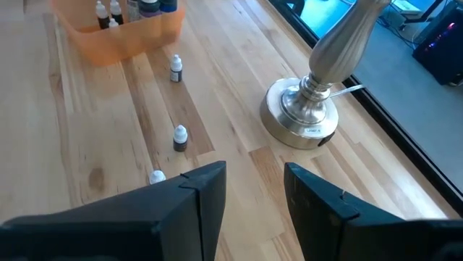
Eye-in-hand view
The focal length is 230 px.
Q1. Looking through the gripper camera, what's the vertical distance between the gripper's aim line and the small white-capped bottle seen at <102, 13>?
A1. 101 mm up

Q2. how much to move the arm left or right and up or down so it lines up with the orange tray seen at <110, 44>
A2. 207 mm left and 54 mm up

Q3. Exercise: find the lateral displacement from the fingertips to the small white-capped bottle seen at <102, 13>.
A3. 227 mm left

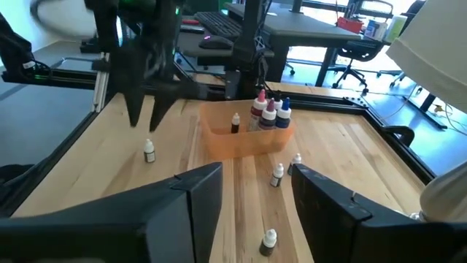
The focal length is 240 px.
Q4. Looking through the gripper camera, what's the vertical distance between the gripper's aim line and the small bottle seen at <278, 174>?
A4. 163 mm down

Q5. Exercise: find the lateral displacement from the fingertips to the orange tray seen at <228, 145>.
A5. 32 mm left

